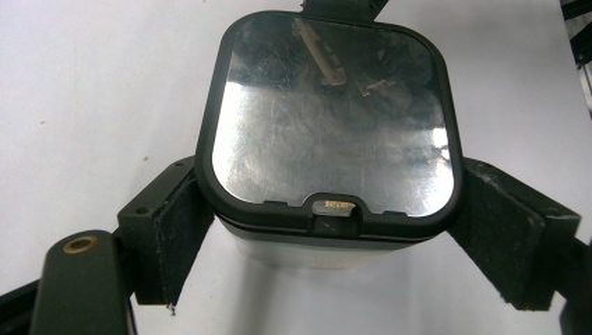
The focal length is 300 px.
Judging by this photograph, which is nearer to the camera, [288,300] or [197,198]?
[197,198]

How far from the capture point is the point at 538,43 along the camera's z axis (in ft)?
0.752

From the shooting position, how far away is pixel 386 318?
0.148 metres

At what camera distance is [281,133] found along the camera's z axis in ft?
0.245

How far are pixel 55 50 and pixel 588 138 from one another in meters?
0.354

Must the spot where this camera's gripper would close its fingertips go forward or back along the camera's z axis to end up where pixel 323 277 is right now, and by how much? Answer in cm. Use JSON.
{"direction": "forward", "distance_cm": 4.1}

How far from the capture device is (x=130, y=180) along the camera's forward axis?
0.538ft

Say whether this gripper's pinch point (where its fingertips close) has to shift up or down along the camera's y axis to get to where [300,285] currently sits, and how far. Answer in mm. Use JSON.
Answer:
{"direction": "down", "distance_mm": 56}

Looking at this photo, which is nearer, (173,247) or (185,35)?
(173,247)

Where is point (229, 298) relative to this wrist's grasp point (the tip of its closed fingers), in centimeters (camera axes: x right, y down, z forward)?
(-4.2, 6.1, 3.4)

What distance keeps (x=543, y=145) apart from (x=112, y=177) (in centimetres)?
26.3

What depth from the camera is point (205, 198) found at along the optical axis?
0.070 m

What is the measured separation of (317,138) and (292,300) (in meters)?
0.102

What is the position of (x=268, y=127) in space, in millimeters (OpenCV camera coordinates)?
(-7, -10, 75)

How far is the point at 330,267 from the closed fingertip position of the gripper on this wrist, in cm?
6.1

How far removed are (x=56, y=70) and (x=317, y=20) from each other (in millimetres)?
186

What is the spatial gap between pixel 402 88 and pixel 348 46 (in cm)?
1.9

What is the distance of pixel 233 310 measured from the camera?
14.3 centimetres

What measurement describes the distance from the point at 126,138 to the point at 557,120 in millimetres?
277

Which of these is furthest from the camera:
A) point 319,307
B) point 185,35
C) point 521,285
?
point 185,35

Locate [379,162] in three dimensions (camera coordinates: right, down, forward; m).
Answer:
(0.020, -0.001, 0.074)

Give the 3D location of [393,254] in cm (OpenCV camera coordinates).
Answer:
(5.1, 4.6, 16.0)

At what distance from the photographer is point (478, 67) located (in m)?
0.216

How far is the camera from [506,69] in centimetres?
21.7

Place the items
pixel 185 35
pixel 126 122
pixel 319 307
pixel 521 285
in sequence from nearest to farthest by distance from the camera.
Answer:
pixel 521 285, pixel 319 307, pixel 126 122, pixel 185 35

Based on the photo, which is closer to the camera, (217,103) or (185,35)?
(217,103)

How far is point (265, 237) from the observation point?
0.256 feet
